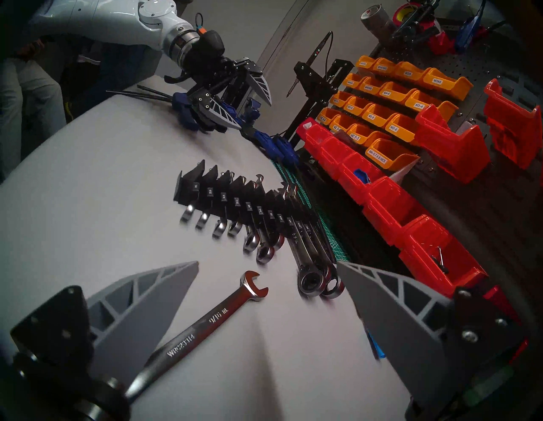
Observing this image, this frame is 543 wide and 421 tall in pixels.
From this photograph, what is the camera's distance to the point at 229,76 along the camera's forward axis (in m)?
0.37

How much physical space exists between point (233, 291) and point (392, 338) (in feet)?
0.49

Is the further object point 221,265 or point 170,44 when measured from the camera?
point 170,44

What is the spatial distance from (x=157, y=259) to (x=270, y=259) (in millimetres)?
116

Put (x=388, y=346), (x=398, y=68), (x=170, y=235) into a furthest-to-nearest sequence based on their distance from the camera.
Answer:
1. (x=398, y=68)
2. (x=170, y=235)
3. (x=388, y=346)

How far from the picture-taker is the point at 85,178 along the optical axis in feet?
0.59

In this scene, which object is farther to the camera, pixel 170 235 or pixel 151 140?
pixel 151 140

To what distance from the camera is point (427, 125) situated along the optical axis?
12.35 inches

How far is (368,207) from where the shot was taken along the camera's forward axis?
357 mm

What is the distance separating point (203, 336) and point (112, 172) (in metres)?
0.19

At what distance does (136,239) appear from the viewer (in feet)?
0.55

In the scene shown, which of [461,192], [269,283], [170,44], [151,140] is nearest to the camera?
[269,283]

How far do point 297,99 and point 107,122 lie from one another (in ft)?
6.08

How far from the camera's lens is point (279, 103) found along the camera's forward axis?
6.497 ft

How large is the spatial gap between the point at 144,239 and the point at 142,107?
13.47 inches

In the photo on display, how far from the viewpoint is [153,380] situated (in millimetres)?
99

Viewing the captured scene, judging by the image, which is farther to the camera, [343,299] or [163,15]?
[163,15]

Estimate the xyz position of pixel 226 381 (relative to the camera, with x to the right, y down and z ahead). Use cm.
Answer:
(-2.8, 11.7, 12.5)

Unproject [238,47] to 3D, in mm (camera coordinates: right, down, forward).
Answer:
(-299, -1649, 1919)

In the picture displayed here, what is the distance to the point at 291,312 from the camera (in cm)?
20.7

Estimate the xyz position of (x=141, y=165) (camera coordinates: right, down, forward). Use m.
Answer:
(-0.159, -0.054, 0.247)

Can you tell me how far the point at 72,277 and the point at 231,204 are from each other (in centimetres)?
18.0

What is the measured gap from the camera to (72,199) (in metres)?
0.15
